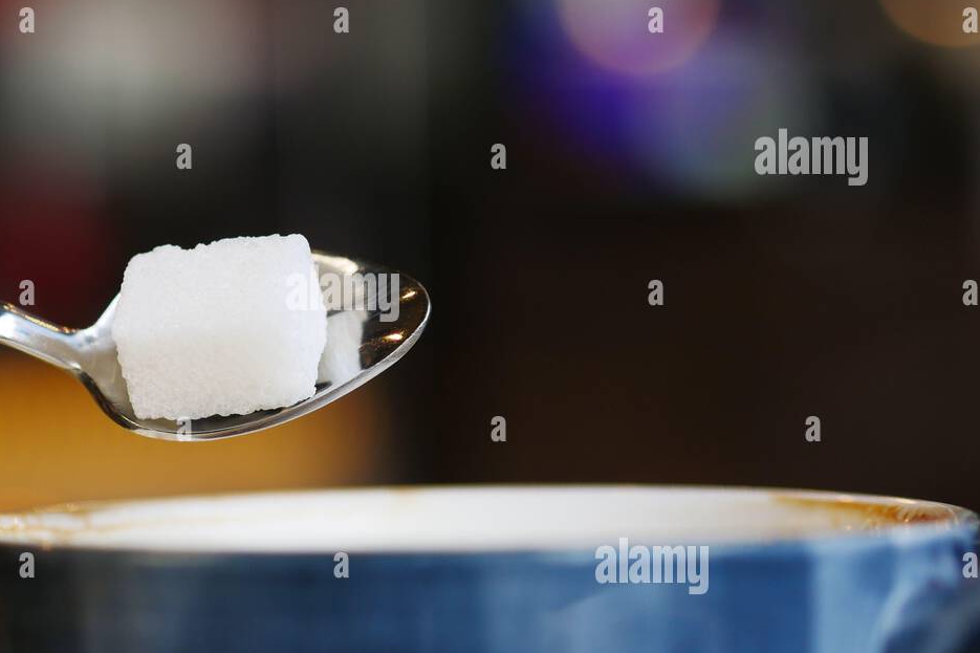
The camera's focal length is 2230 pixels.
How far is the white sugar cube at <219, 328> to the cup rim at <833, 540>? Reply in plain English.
Roughly 6.7 centimeters in a straight line.
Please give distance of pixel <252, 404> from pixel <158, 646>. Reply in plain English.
Estimated: 5.1 centimeters.
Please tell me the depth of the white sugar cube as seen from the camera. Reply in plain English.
Roughly 21.6 centimeters from the viewpoint.
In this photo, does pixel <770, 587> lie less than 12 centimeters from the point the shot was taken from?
no
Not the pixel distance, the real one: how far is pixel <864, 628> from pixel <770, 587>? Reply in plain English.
Roughly 0.9 centimeters.
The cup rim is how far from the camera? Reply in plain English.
17.5 centimeters.
